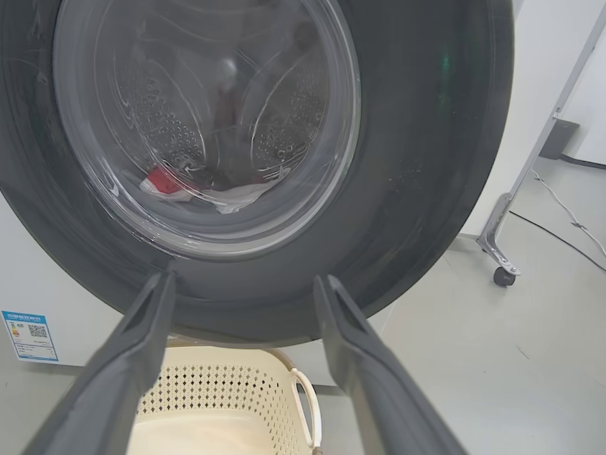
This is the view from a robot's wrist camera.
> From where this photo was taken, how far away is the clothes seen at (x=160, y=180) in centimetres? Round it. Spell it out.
forty-three centimetres
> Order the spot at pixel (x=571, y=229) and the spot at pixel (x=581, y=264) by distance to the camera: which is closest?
the spot at pixel (x=581, y=264)
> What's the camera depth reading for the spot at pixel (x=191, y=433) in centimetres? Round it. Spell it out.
forty-eight centimetres
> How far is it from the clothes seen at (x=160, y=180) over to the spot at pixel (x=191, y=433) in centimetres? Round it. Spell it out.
thirty-seven centimetres
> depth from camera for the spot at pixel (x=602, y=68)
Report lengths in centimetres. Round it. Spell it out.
two hundred seventy-one centimetres
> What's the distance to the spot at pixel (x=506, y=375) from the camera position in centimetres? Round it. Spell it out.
seventy-six centimetres
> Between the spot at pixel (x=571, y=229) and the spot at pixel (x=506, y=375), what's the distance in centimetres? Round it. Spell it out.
one hundred seventeen centimetres
